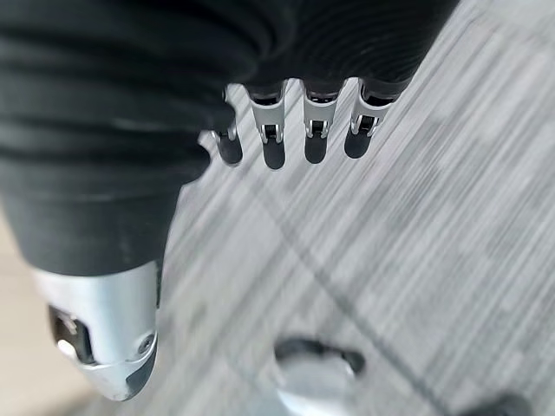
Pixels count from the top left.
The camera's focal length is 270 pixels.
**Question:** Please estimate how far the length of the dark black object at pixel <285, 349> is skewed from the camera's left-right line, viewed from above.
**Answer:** 4°.

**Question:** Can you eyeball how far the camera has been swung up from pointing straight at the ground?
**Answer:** 16°.

